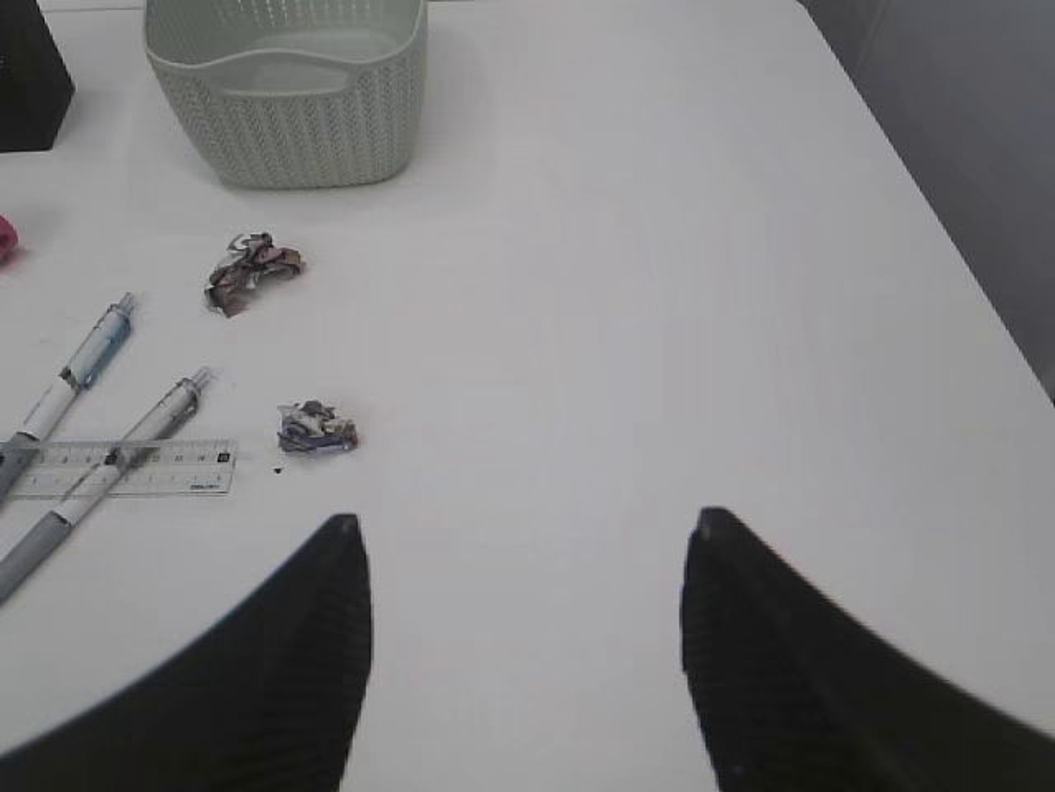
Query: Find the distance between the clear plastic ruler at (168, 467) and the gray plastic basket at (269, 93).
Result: Around 0.202 meters
